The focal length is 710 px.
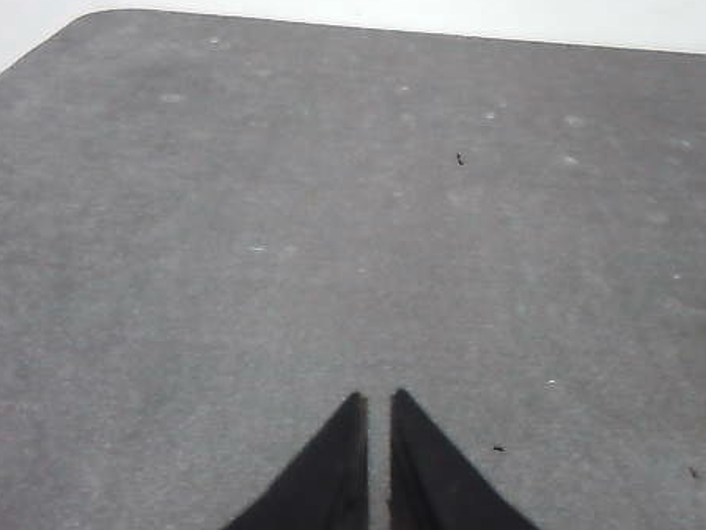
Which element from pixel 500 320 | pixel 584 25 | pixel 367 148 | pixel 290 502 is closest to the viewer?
pixel 290 502

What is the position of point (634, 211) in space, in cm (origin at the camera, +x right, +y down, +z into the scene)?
(17.0, -3.2, 42.5)

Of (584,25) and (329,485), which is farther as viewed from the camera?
(584,25)

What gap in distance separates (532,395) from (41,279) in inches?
9.01

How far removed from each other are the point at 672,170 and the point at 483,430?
28.6cm

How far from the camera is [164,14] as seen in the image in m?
0.693

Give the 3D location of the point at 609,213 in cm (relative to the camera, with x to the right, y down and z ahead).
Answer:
(15.4, -3.1, 42.2)

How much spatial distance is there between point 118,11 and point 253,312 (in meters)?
0.485

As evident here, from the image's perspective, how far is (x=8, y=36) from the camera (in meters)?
0.714

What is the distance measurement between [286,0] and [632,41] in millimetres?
341

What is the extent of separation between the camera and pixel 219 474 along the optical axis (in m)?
0.255

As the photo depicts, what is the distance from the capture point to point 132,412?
0.907ft

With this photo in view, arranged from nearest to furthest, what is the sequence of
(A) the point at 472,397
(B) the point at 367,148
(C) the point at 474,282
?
(A) the point at 472,397 → (C) the point at 474,282 → (B) the point at 367,148

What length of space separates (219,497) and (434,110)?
365 millimetres

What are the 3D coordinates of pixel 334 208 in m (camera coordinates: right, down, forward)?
(-0.011, -0.033, 0.409)

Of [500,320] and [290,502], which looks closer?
[290,502]

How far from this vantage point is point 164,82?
549 millimetres

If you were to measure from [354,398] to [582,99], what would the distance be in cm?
50.9

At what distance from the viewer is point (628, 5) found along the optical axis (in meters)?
0.668

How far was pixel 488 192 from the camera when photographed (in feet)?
1.426

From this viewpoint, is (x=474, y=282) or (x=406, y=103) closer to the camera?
(x=474, y=282)

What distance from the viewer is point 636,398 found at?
295mm

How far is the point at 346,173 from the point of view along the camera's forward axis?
0.445 metres
